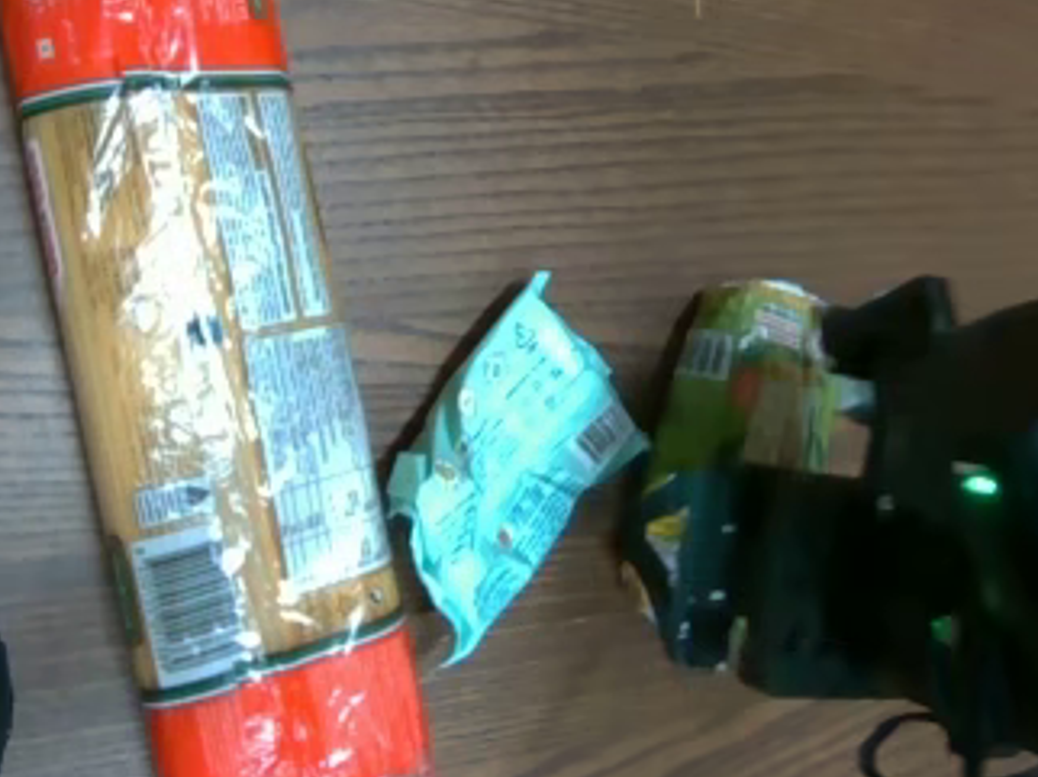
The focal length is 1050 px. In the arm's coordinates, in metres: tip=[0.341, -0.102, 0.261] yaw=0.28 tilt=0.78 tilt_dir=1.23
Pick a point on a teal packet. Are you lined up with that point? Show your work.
Teal packet: at (527, 440)
Where the gripper would land if it went straight down: (114, 513)
Gap right in the image ≈ 0.136 m
Gap up in the image ≈ 0.024 m
Image right, in the arm's axes = (cos(yaw), sin(yaw)) = (cos(0.28), sin(0.28)) = (0.961, 0.276)
Image up, in the arm's axes = (-sin(yaw), cos(yaw)) = (-0.276, 0.961)
Move = gap right × image right + gap up × image up = 0.136 × (0.961, 0.276) + 0.024 × (-0.276, 0.961) = (0.124, 0.061) m
Target = tip + move = (0.341, -0.102) + (0.124, 0.061) = (0.465, -0.041) m
Length of the move = √(0.124² + 0.061²) = 0.138 m
Lined up (within 0.02 m)? 0.138 ≥ 0.02, so no
